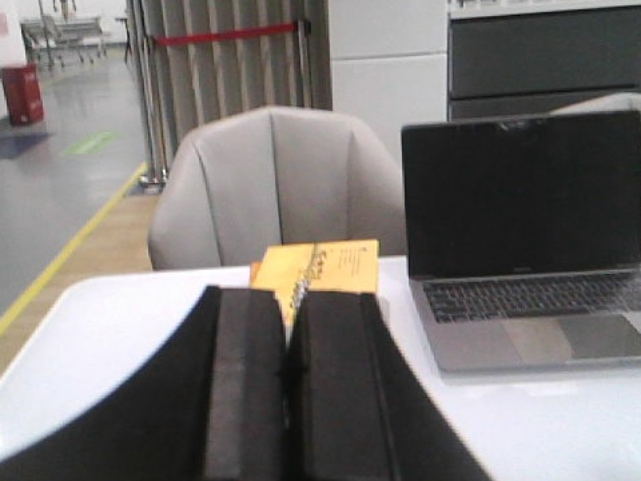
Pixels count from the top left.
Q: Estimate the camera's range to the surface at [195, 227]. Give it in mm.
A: approximately 1146 millimeters
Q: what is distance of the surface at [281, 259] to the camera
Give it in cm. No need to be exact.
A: approximately 83 centimeters
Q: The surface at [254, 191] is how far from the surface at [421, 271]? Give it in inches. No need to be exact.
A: approximately 17 inches
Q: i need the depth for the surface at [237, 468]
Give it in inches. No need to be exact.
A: approximately 3 inches
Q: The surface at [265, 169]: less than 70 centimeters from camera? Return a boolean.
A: false
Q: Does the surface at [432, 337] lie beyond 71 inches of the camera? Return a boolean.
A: false
